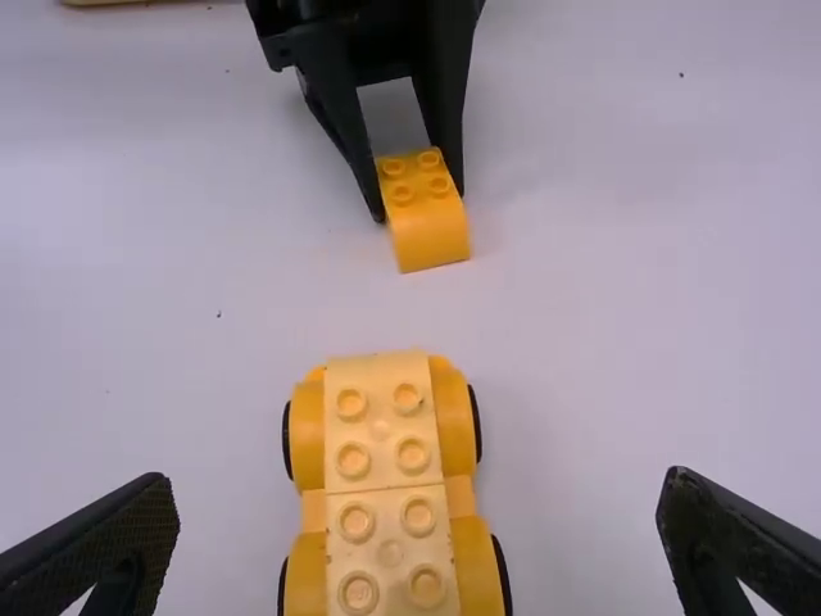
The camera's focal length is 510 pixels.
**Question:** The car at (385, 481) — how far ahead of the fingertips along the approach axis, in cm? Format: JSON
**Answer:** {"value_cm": 3.0}

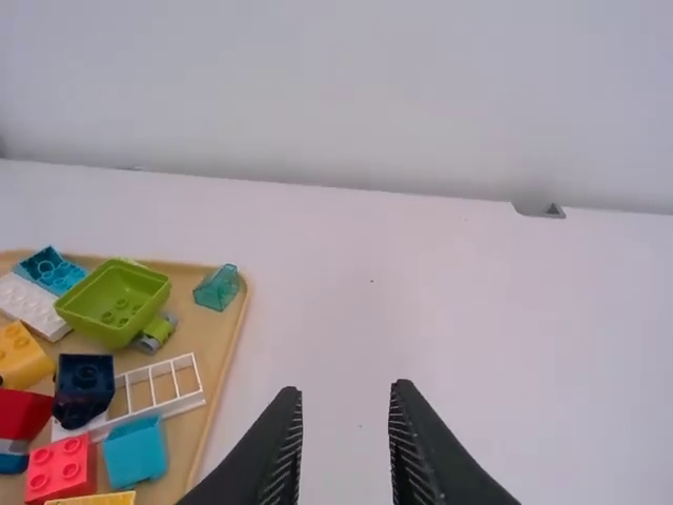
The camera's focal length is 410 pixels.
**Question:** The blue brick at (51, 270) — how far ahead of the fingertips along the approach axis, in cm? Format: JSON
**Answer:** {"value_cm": 26.9}

